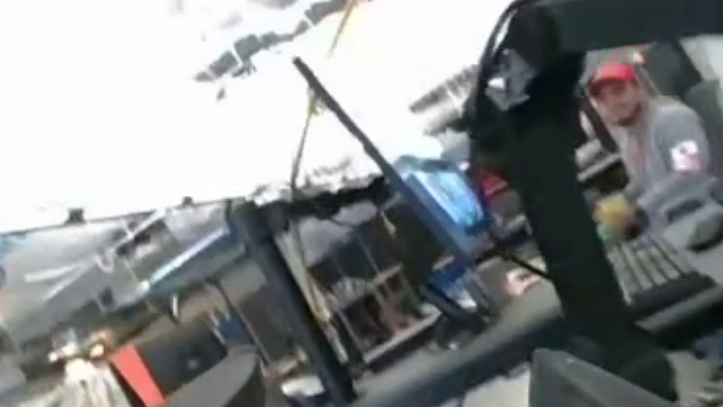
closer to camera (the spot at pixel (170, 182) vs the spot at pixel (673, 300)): the spot at pixel (673, 300)
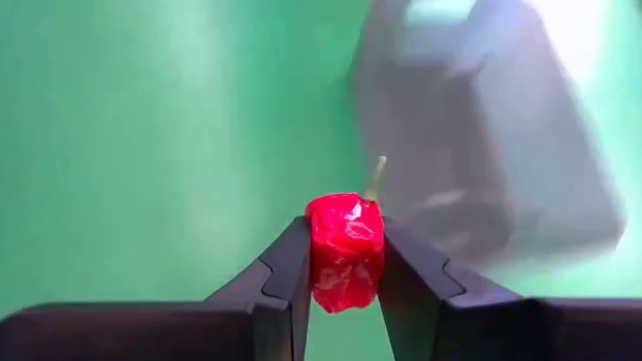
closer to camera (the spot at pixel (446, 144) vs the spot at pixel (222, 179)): the spot at pixel (222, 179)
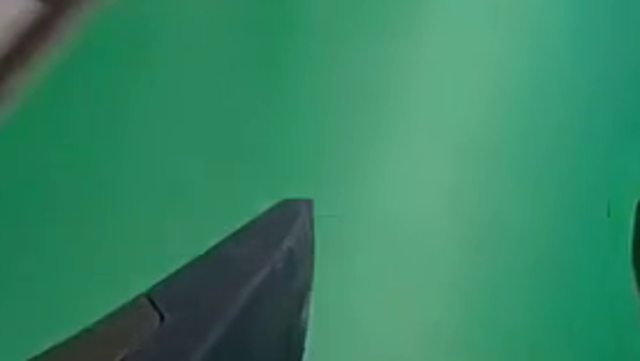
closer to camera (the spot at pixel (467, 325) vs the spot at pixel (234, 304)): the spot at pixel (234, 304)
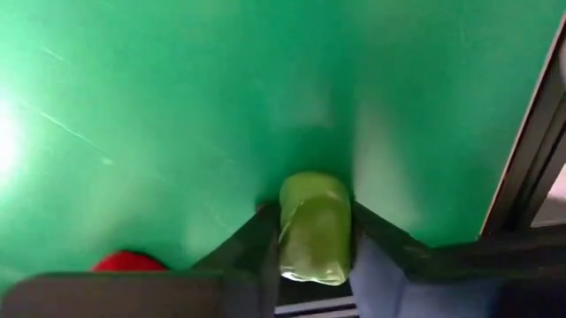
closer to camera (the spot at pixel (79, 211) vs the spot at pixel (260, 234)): the spot at pixel (260, 234)
